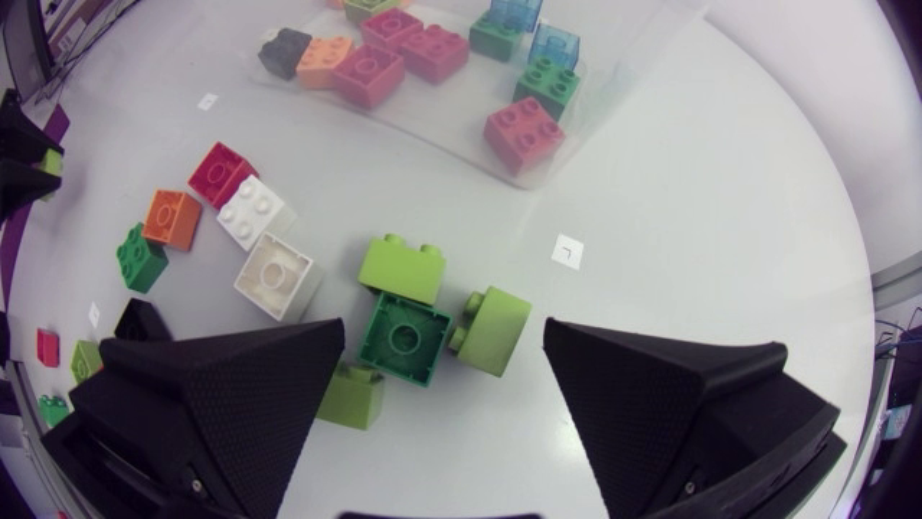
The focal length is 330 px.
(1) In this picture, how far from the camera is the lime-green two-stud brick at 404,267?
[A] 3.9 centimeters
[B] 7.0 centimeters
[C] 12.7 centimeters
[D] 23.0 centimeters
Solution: C
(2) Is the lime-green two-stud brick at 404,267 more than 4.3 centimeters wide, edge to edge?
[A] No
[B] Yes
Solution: A
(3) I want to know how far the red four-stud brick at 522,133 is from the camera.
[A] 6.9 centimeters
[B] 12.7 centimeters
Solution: B
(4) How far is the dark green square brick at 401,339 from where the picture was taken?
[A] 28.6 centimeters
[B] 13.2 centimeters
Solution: B
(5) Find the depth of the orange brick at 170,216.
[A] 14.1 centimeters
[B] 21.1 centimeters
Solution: A
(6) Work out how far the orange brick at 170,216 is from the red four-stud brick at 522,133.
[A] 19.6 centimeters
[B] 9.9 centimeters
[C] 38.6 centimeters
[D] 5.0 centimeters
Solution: A
